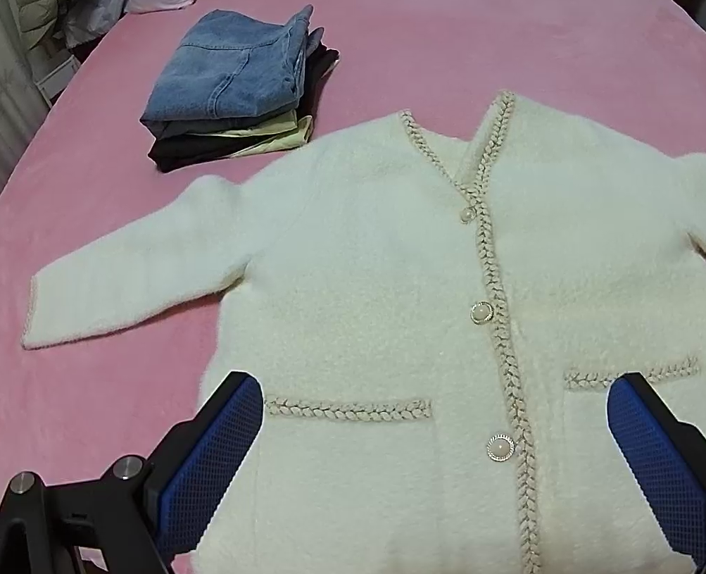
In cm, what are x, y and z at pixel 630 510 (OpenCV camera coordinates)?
(21.2, 18.7, 26.7)

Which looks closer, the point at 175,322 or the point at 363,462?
the point at 363,462

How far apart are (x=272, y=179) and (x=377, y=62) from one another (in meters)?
0.321

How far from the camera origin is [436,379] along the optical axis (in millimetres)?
366

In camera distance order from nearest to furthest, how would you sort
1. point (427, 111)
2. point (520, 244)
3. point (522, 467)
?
point (522, 467) < point (520, 244) < point (427, 111)

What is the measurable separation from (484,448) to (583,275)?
20.0 cm

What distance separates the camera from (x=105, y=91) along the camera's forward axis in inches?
35.20

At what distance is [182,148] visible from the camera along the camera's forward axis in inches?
23.84

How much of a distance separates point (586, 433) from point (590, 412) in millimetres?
19

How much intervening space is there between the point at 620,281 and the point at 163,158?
2.108 ft

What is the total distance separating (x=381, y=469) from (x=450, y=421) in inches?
2.73

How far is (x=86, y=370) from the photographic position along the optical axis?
474 millimetres

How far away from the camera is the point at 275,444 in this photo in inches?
14.55

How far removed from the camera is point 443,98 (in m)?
0.604

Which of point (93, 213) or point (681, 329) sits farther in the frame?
point (93, 213)

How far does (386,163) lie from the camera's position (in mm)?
518

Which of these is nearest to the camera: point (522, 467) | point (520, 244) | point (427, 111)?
point (522, 467)

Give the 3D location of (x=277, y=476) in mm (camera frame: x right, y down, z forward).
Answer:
(-70, 165, 355)

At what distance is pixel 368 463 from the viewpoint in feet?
1.124

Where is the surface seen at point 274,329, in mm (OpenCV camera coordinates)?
(-77, 42, 427)

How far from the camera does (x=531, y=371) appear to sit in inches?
13.75

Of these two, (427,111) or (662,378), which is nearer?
(662,378)

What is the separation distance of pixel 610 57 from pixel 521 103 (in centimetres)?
29.1
